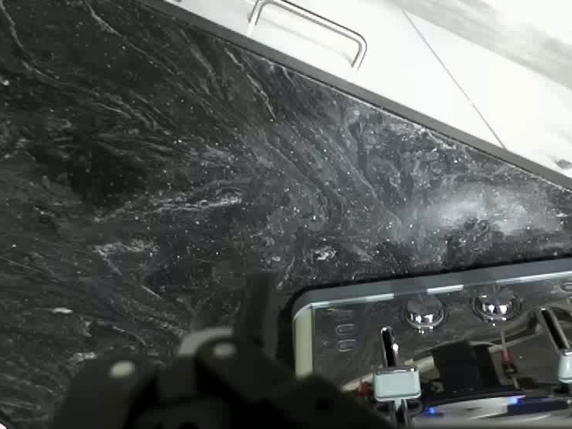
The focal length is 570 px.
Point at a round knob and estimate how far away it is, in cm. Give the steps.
Pixel: (424, 312)
Edge pixels: (403, 313), (445, 313)
Size in the image = 445 - 403 = 42 px
True size ≈ 3.3 cm
Distance from the camera = focal length × true size / size in the image = 570 × 3.3 / 42 = 44.8 cm
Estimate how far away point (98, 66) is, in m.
0.403
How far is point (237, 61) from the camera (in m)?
0.403
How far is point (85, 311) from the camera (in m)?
0.514
